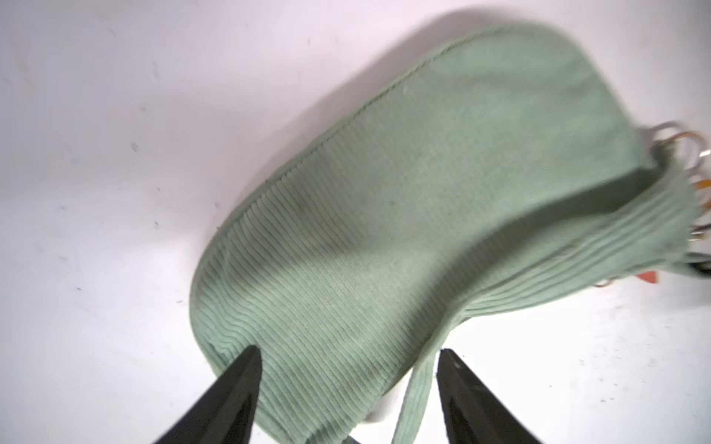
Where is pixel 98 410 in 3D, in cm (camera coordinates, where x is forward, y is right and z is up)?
(19.1, -19.4, -13.9)

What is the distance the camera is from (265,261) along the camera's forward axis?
15.1 centimetres

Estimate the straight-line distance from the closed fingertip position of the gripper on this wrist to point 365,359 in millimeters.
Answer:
71

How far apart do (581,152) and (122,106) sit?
0.928 feet

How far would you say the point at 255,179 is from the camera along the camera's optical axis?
0.532 feet

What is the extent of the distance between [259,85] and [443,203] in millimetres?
131

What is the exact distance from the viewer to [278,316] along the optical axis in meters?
0.154

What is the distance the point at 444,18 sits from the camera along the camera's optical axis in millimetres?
145

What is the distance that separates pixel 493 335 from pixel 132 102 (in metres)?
0.281

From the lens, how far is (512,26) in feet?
0.473

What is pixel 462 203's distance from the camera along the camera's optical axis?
0.486 ft

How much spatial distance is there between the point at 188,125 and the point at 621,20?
0.870 feet

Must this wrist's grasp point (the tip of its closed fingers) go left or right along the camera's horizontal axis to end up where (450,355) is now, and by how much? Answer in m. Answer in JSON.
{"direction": "right", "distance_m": 0.034}

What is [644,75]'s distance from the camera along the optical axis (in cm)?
14.7

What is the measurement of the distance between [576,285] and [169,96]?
0.277 m

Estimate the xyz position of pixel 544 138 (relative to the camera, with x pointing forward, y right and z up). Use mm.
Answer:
(148, 115, 44)

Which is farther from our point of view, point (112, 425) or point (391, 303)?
point (112, 425)

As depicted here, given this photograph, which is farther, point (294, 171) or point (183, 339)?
point (183, 339)

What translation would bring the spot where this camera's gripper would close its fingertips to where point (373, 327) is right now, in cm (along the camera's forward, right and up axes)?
(6.2, 1.4, -1.4)

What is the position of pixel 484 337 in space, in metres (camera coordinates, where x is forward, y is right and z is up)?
(0.178, 0.095, -0.081)

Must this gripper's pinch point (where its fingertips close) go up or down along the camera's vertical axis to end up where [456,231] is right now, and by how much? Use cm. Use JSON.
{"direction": "up", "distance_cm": 4.3}

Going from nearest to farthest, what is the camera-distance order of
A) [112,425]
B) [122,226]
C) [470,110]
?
[470,110]
[122,226]
[112,425]

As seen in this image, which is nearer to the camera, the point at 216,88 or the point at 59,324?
the point at 216,88

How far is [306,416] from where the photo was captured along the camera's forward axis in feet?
0.518

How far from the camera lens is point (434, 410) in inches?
7.47

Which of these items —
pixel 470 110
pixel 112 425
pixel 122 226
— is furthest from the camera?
pixel 112 425

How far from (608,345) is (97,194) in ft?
1.204
